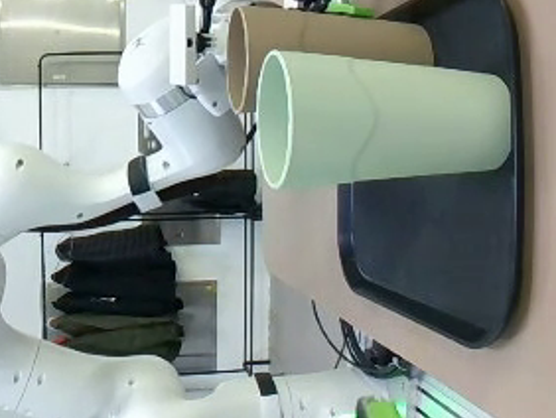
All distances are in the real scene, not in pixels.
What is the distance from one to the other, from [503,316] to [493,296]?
0.094 ft

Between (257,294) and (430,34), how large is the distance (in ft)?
12.367

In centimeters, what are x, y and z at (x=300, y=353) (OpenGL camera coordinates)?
(13.3, -76.8, -378.2)

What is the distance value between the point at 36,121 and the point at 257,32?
409.3 centimetres

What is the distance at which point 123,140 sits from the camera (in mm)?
4411

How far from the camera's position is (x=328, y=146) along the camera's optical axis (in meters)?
0.418

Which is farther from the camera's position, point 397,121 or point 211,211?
point 211,211

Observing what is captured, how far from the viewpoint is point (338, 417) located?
95.3 cm

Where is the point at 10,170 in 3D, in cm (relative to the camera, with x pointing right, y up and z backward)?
(-30.4, 4.5, -78.0)

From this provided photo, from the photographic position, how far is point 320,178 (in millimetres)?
434

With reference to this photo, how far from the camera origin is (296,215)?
98.5 centimetres

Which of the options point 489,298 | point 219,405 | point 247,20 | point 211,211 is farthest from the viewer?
point 211,211

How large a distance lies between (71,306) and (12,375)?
297.6cm

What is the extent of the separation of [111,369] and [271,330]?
3.408 metres

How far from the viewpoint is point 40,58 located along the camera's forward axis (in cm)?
428.5

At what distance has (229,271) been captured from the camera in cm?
420.6

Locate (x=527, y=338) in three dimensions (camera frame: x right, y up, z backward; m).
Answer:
(0.167, -0.083, -0.450)

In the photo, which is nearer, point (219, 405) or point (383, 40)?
point (383, 40)

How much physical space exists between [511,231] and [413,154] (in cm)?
8.2

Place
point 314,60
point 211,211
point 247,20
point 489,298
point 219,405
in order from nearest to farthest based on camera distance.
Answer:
point 314,60, point 489,298, point 247,20, point 219,405, point 211,211

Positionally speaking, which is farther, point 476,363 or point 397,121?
point 476,363

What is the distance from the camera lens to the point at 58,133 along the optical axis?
170.48 inches

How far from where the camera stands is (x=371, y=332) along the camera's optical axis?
71.4 centimetres
